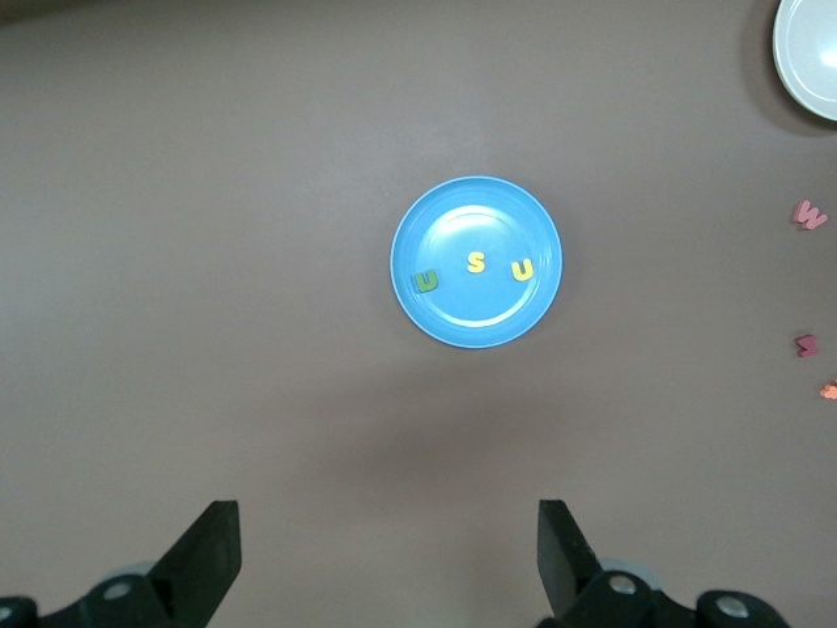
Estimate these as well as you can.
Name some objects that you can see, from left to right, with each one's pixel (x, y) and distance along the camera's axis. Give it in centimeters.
- blue plate: [476, 262]; 60.2 cm
- yellow letter: [476, 259]; 60.1 cm
- yellow letter: [527, 272]; 60.0 cm

